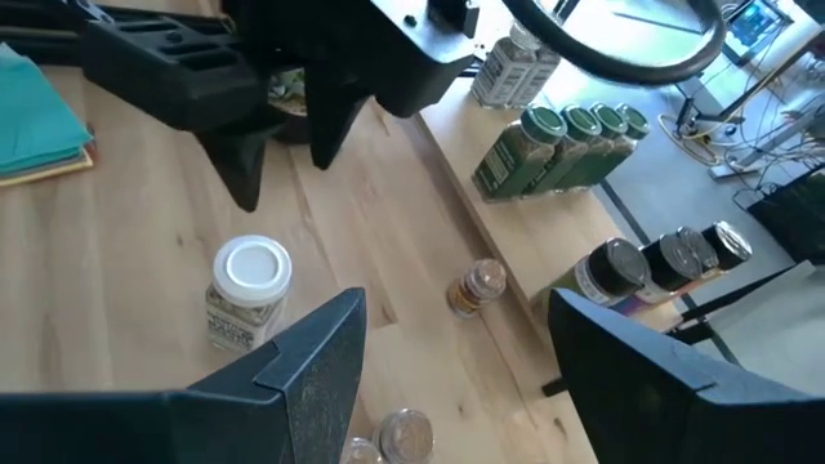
Suppose the picture is rotated 360 degrees. Which side of the gripper would the spice jar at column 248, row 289 then be on, right or left? Answer in JSON. Answer: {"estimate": "left"}
Does the spice jar come after or before the image centre in a right-to-left scan? Answer in JSON. Answer: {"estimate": "after"}
When the gripper slides sideways to push the round white plastic jar cap at column 253, row 263, which side of the gripper trails, left or right, from the camera's view? Answer in JSON. Answer: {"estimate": "right"}
